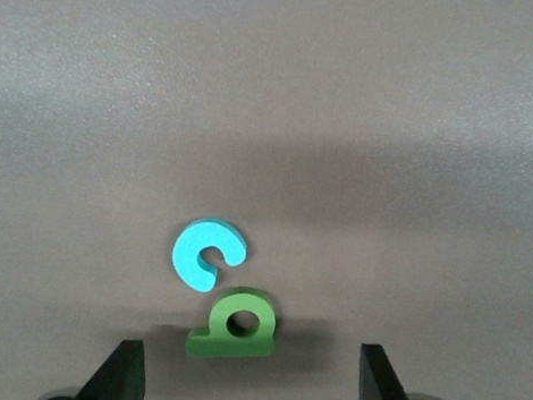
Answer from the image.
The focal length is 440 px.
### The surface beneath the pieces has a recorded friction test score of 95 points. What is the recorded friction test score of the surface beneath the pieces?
The recorded friction test score of the surface is 95 points.

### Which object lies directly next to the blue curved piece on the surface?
The green piece with a round hole.

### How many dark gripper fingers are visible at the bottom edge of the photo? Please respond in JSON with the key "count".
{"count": 2}

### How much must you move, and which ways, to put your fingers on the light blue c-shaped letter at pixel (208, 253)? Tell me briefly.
1.6cm to the left, 4.5cm up and 0.0cm forward to get there.

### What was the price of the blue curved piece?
The photo cannot tell.

